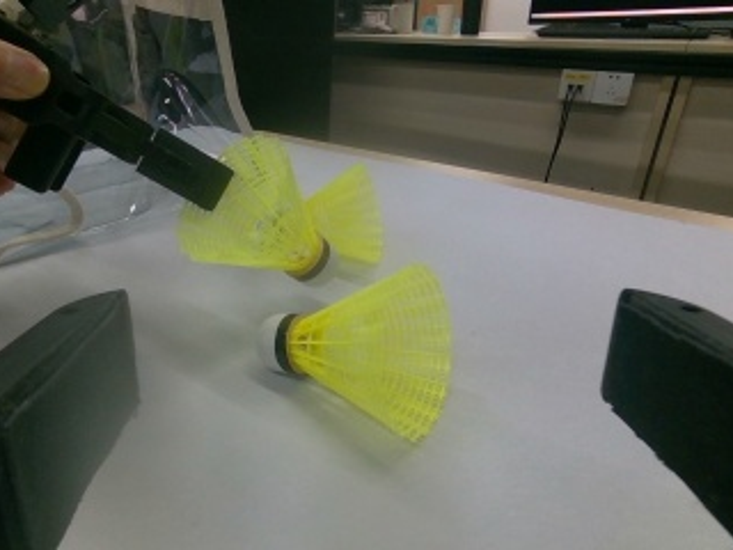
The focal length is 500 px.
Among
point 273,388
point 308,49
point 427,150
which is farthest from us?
point 427,150

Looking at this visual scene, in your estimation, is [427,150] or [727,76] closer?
[727,76]

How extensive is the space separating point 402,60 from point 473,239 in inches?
61.09

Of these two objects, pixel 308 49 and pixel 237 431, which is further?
pixel 308 49

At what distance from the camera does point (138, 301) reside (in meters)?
0.273

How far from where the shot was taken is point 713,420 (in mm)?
75

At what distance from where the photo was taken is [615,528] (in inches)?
6.43

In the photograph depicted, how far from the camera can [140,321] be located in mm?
255

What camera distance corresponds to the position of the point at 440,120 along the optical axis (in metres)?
1.728

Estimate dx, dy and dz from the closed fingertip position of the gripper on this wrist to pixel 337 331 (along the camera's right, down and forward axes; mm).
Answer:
(-11, 14, 85)

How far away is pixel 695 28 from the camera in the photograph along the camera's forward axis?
52.93 inches

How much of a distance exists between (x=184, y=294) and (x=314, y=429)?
13.2cm

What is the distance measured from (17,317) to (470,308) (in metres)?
0.248

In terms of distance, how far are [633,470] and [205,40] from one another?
39.6 centimetres

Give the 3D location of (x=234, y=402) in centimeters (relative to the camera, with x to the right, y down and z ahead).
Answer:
(-5.5, 5.3, 20.5)

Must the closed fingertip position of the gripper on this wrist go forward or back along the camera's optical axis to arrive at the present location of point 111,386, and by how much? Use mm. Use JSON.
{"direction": "back", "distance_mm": 39}

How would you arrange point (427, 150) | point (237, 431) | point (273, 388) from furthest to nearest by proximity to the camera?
1. point (427, 150)
2. point (273, 388)
3. point (237, 431)

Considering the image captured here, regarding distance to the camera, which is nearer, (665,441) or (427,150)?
(665,441)

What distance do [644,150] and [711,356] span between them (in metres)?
1.548

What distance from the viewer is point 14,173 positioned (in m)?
0.194

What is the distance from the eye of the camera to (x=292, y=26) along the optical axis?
118.0 cm

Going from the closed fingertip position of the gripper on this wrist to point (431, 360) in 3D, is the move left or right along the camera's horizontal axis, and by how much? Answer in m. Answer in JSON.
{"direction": "right", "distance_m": 0.028}

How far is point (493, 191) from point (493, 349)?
237 mm

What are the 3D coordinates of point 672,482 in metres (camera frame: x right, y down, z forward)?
(0.105, 0.072, 0.180)

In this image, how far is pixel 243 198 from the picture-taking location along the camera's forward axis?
0.763 feet

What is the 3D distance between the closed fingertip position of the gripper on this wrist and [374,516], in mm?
85

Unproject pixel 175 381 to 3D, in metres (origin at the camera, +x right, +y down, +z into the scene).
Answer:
(-0.085, 0.048, 0.215)
